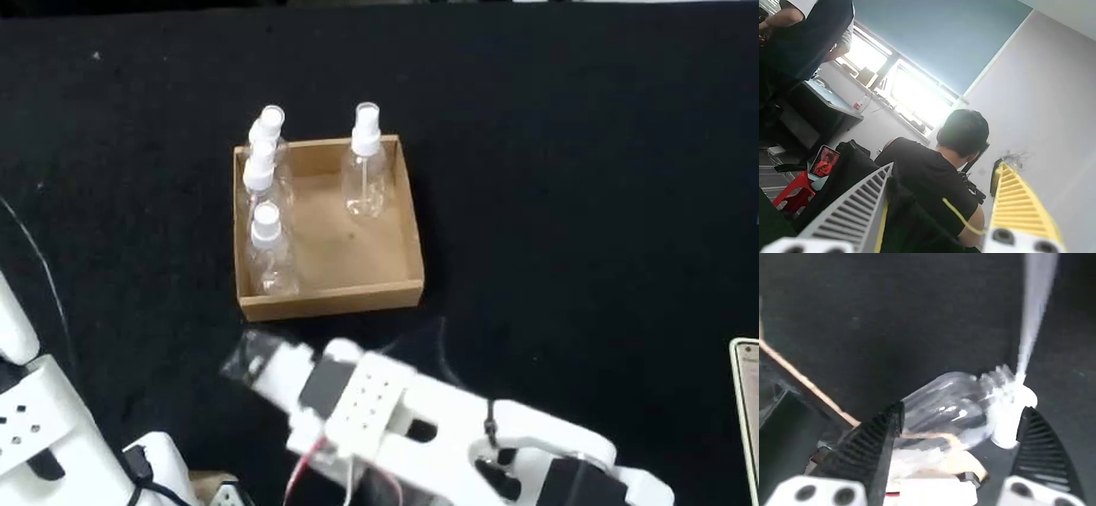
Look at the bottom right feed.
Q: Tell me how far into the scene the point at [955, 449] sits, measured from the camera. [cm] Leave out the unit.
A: 18.1
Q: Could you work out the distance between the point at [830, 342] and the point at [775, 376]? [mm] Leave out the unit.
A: 44
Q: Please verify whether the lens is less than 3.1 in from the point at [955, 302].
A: No.
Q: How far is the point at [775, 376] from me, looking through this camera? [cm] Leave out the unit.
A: 14.3
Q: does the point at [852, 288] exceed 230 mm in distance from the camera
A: No.
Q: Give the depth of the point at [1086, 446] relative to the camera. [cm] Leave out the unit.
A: 17.8
